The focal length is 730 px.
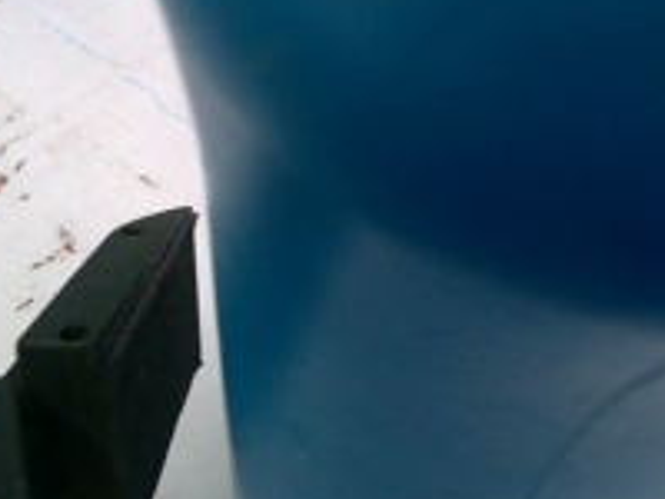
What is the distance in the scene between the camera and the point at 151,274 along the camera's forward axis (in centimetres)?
8.5

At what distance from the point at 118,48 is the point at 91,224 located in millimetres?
82

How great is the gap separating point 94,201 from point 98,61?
66mm

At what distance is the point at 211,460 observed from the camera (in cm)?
17.3

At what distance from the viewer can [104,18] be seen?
0.270 m

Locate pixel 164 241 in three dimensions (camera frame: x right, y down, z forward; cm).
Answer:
(-2.2, -0.1, 9.4)

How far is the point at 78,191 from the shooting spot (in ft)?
0.717

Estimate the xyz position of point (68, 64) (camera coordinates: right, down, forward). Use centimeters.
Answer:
(-9.3, -6.5, 25.2)

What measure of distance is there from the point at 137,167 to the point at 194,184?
1.9 cm

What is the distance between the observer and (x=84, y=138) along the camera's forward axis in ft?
0.761

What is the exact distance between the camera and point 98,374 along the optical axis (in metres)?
0.069

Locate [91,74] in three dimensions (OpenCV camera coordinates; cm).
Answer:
(-8.4, -6.1, 25.0)

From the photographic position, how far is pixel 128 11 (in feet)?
0.895

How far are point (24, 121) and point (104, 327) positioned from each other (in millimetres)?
187

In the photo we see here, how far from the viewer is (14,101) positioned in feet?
0.787

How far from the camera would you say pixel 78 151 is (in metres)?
0.229

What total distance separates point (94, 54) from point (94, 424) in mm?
215
